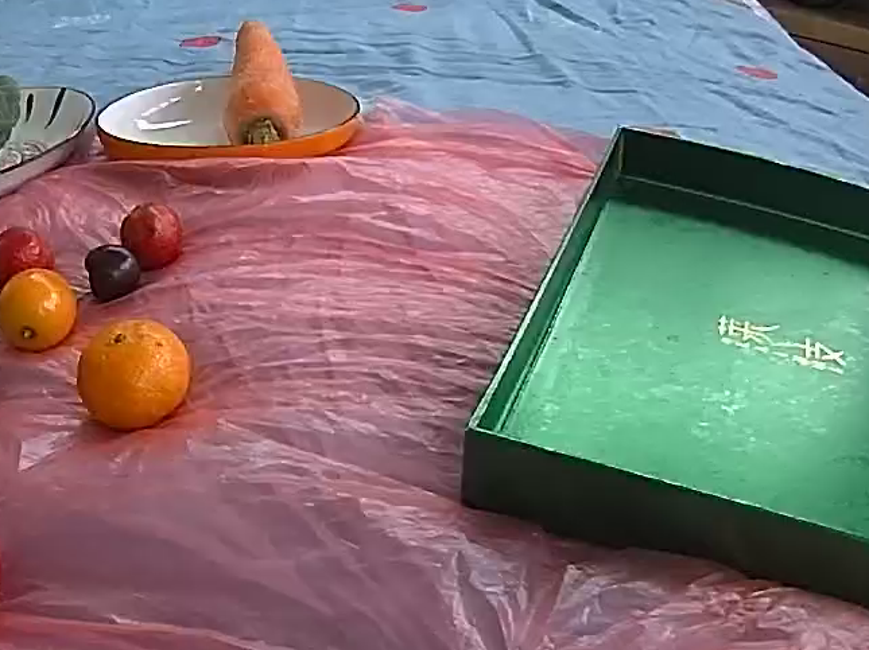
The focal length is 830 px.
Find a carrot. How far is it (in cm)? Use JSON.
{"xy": [259, 104], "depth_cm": 47.5}
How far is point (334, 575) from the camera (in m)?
0.250
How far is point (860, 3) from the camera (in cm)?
141.5
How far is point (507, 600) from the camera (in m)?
0.238
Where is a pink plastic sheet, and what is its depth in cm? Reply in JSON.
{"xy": [282, 547], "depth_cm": 25.9}
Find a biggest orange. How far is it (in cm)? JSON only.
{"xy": [132, 370], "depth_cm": 30.4}
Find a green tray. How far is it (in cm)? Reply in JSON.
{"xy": [753, 365], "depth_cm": 33.0}
